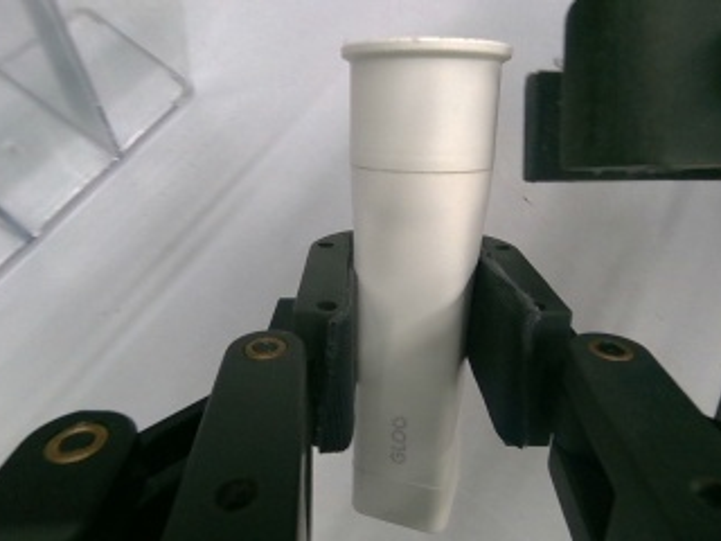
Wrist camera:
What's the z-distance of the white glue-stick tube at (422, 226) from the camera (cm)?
8.7 centimetres from the camera.

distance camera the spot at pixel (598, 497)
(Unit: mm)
I'd say 67 millimetres.

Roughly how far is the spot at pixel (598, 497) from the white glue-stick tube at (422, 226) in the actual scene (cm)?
5.0 centimetres

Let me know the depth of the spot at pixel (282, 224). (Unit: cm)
I'd estimate 19.1 centimetres.

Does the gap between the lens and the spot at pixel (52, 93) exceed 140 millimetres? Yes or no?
Yes.

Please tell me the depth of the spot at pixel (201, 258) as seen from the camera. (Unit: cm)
Its depth is about 18.0 centimetres.

